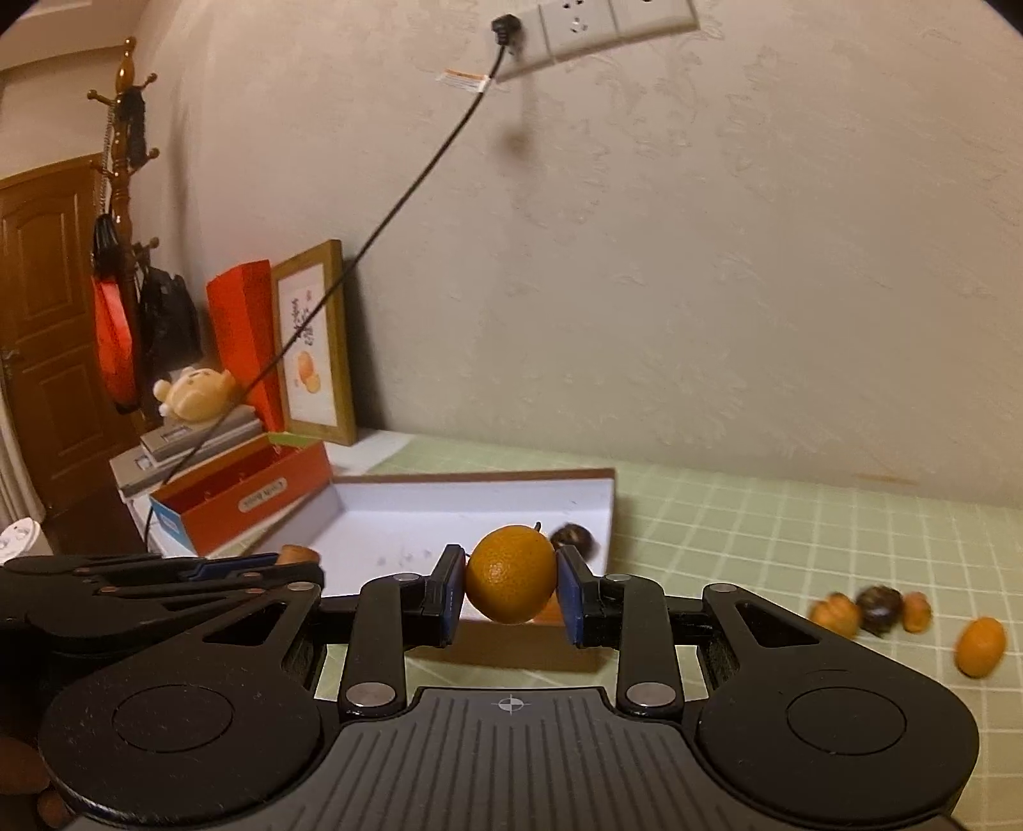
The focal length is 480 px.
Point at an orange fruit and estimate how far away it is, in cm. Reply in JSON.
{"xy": [513, 566], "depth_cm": 12.9}
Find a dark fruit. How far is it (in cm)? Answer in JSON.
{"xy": [879, 604], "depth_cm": 23.5}
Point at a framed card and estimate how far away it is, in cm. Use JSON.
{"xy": [314, 376], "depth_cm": 79.0}
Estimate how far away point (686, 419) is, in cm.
50.9
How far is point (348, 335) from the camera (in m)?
0.796
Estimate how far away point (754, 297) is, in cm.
41.5
